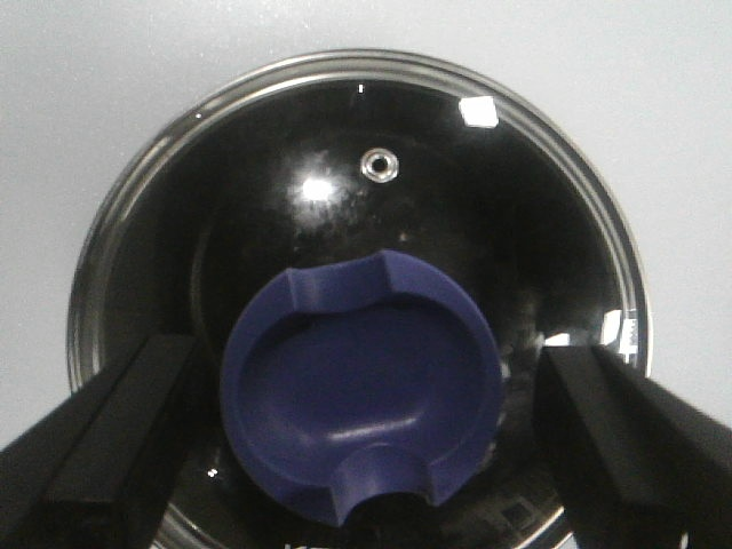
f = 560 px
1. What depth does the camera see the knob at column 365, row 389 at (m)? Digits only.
0.121
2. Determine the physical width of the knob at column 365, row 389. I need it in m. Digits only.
0.059
